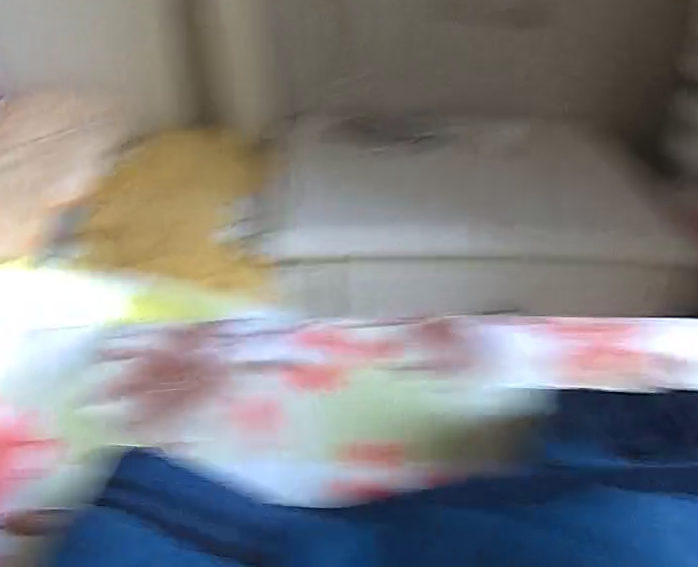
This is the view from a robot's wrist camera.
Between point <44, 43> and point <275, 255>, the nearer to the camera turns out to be point <275, 255>.
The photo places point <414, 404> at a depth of 25 cm.
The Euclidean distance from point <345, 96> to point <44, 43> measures 47 cm.
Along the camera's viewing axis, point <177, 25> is 82 cm out.
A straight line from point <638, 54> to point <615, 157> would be 22 cm long.
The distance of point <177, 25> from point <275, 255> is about 44 cm.
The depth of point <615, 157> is 87 cm.
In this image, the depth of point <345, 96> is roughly 93 cm.
